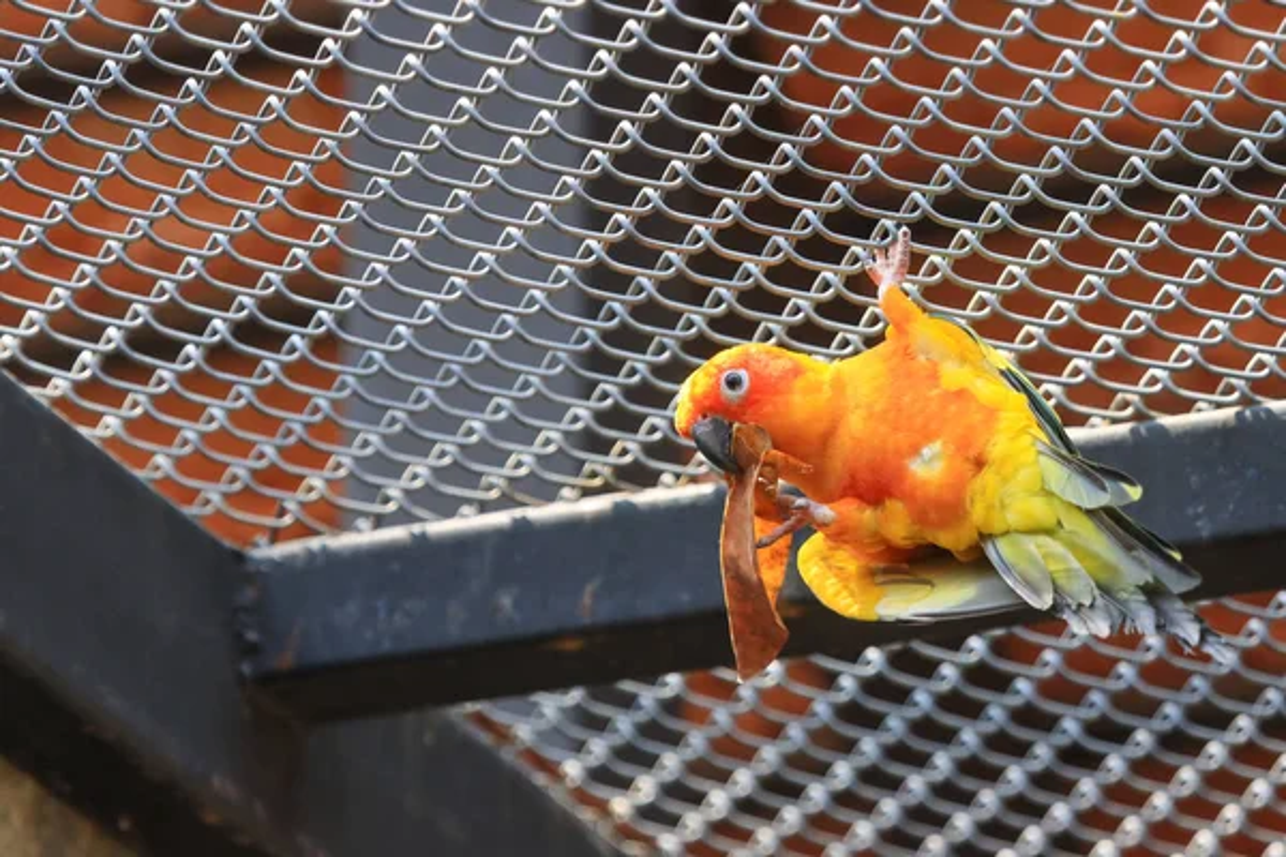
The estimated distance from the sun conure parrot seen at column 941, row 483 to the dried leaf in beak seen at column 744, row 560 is 7.2 cm.
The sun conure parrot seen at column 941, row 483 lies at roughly 94.6 cm from the camera.
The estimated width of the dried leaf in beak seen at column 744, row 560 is 2.1 cm.
